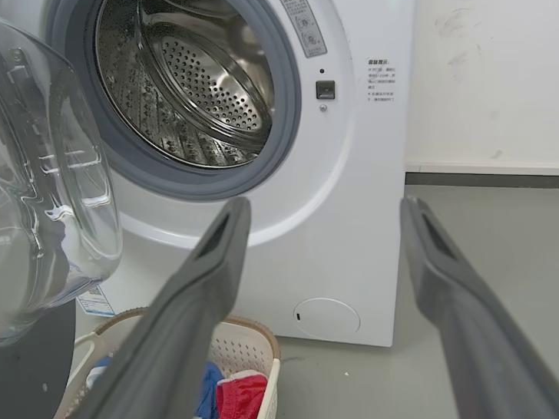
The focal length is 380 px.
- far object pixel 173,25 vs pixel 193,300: pixel 173,25
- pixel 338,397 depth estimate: 0.63 metres
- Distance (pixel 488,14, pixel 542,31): 0.13 metres
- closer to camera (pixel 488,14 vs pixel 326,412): pixel 326,412
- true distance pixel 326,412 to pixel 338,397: 0.03 metres
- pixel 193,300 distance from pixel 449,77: 1.02 metres
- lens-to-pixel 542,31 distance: 0.80 metres
